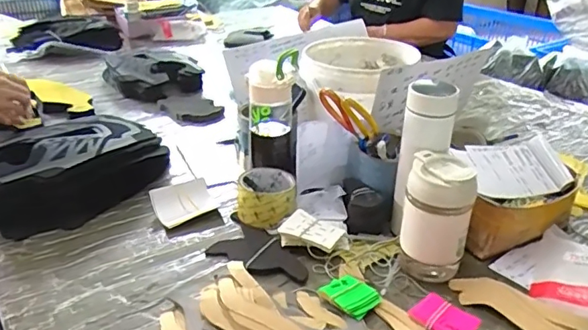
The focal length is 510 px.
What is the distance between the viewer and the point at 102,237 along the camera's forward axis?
0.746 metres

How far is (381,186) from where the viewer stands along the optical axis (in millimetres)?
754

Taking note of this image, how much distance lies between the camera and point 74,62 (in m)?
1.496

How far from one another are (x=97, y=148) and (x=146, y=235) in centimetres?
17.2

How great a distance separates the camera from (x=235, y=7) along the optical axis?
1.851 metres

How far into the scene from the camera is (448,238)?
640 millimetres

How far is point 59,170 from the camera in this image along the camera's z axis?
772 millimetres

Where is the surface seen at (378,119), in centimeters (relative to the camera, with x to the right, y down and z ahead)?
(13.6, -7.3, 81.9)

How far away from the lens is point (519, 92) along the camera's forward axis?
123.5 centimetres

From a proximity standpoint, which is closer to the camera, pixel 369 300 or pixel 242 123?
pixel 369 300

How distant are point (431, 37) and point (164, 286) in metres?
1.213

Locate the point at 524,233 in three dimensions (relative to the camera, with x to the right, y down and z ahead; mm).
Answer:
(319, 94, 709)

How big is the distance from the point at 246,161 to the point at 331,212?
0.195m

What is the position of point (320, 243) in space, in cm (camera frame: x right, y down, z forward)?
(3.6, 10.6, 69.2)

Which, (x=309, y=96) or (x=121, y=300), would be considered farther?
(x=309, y=96)

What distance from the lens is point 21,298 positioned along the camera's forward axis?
630 millimetres

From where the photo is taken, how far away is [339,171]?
2.705ft

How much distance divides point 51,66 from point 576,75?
5.313 ft

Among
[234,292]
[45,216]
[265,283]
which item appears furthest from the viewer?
[45,216]

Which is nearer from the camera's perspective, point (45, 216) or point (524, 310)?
point (524, 310)

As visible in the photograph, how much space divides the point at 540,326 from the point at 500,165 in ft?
0.840

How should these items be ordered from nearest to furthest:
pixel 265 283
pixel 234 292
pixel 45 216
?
pixel 234 292 < pixel 265 283 < pixel 45 216

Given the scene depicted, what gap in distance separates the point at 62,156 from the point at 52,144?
0.042m
